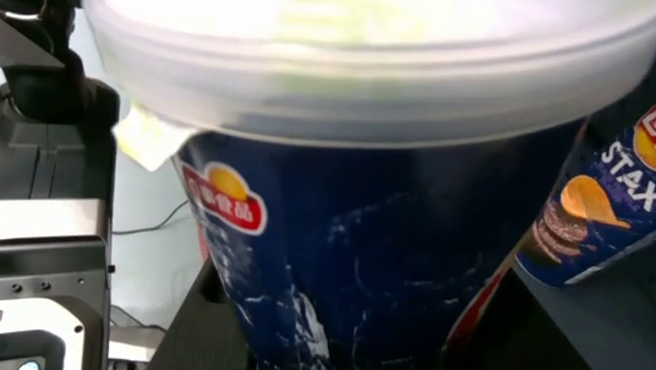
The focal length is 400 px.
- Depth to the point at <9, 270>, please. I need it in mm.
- The point at <9, 270> appears at a camera distance of 386 millimetres.
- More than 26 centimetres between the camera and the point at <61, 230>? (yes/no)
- yes
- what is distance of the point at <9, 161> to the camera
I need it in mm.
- Relative to the camera, the point at <9, 161> sits at a depth of 441 millimetres.
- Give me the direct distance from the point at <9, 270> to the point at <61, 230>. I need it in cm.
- distance from the point at <9, 270> to the point at <61, 230> is roughly 5.9 centimetres
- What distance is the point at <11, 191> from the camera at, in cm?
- The range from the camera to the point at <11, 191> is 42.0 centimetres.
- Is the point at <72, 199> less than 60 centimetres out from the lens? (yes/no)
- yes
